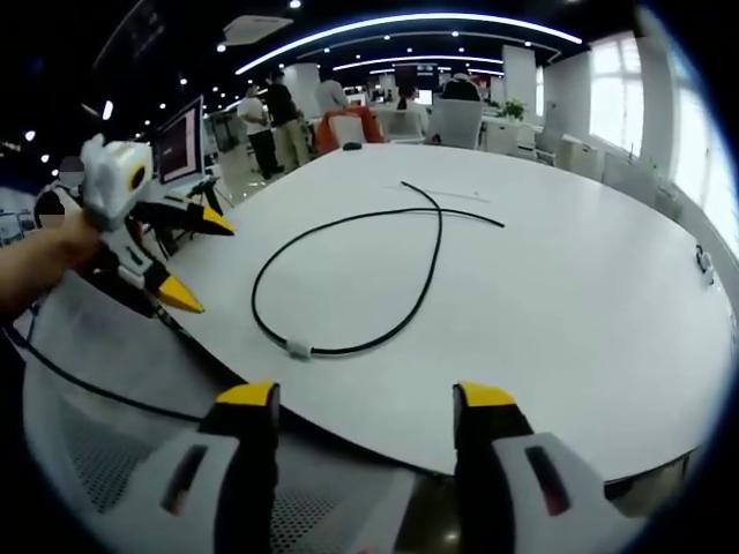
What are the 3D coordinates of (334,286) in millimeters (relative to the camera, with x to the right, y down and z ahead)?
(-53, 12, 365)

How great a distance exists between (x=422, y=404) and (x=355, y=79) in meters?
4.497

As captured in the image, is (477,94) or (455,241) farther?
(477,94)

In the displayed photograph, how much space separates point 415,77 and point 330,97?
117.8 cm

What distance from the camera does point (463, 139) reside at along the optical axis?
49.37 inches

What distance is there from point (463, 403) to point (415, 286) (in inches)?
10.39

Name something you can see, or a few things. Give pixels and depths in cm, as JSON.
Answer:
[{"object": "gland", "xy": [300, 346], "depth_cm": 26.9}]

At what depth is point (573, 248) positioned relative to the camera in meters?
0.366

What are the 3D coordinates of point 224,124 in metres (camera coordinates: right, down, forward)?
(-3.468, -3.710, 4.190)

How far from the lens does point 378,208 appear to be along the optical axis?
0.541 meters

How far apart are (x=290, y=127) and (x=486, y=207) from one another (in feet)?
12.785

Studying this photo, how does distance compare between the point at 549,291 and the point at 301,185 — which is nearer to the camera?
the point at 549,291

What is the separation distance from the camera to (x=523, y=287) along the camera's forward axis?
1.032 ft

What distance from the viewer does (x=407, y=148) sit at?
3.298 feet

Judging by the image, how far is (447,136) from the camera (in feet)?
4.385

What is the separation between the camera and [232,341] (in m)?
0.303

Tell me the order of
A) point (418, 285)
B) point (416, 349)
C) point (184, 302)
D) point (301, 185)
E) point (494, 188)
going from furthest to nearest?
point (301, 185), point (494, 188), point (418, 285), point (416, 349), point (184, 302)

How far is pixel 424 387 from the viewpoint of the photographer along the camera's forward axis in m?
0.234
